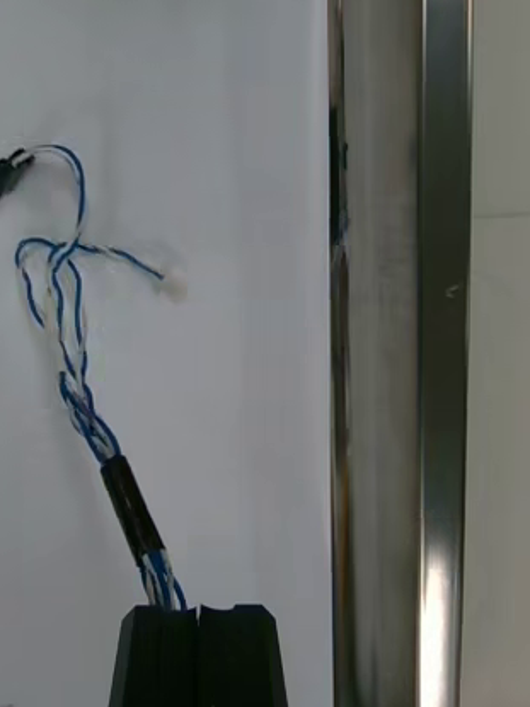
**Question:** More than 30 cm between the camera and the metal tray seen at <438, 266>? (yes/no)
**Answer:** No

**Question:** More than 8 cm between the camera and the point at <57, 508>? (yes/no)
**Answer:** Yes

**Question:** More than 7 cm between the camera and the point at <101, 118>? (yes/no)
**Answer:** Yes

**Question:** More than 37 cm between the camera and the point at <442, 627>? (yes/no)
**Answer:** No

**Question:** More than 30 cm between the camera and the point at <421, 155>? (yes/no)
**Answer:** No

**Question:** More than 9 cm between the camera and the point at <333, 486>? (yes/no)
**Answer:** Yes

